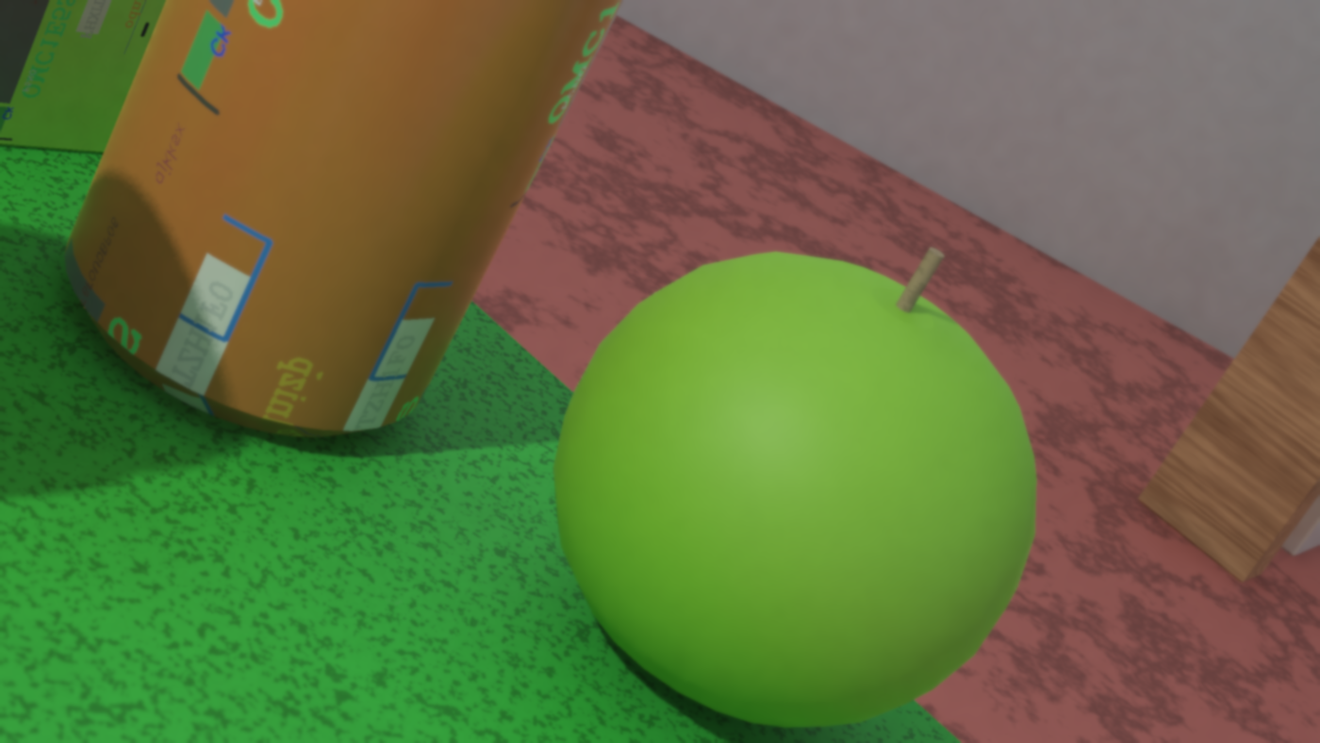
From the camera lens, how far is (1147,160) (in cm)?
330.5

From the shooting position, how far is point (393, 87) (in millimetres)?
311

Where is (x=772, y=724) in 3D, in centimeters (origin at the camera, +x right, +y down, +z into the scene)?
(1.7, 5.4, 32.8)

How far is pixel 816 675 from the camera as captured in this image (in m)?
0.309

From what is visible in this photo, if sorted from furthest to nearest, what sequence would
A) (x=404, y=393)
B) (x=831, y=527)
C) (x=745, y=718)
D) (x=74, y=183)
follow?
(x=74, y=183) > (x=404, y=393) > (x=745, y=718) > (x=831, y=527)

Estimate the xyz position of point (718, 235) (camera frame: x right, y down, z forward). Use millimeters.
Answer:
(76, -176, 2770)

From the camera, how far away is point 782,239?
2.867 m

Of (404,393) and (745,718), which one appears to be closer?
(745,718)

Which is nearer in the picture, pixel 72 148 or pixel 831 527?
pixel 831 527

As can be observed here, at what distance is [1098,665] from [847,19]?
138.6 cm

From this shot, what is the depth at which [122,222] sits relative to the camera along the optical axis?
33.2 centimetres

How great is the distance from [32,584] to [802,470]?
105mm

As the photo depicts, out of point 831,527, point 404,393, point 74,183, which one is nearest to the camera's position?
point 831,527

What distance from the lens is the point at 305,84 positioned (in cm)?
31.2

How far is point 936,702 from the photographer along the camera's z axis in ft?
6.570

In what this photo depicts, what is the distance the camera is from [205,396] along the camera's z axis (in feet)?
1.095

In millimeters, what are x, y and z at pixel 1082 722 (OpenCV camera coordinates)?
(415, 345, 2107)

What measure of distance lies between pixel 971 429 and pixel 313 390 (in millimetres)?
103

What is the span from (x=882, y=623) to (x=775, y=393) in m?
0.036

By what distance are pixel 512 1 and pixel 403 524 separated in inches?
3.40

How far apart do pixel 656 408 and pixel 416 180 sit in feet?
0.167

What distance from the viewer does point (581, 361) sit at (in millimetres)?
2260

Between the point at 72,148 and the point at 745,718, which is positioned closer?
the point at 745,718
